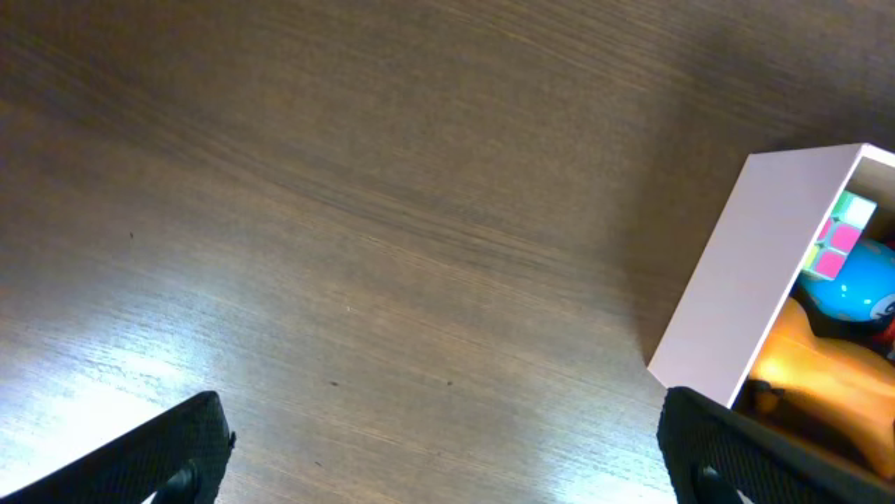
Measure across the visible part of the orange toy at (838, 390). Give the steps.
True span ~ 5.8 cm
Edges: (818, 417), (869, 350)
Apparent span = sqrt((869 - 818)**2 + (417 - 350)**2) = 84 px
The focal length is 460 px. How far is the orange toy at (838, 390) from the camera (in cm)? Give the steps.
Depth = focal length * true span / apparent span = 460 * 5.8 / 84 = 31.8 cm
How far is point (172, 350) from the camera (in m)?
0.40
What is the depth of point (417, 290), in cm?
37.3
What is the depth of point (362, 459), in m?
0.40
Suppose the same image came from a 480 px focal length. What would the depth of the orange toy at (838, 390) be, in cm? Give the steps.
Depth = focal length * true span / apparent span = 480 * 5.8 / 84 = 33.1 cm
